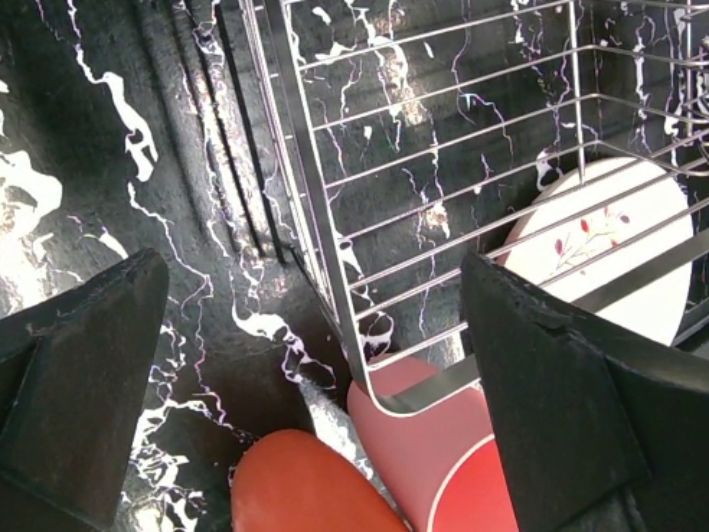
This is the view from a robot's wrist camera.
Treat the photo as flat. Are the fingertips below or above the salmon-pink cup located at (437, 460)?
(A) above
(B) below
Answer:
(A)
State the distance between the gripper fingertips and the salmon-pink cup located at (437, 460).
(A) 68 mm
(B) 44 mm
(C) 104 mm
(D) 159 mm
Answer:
(D)
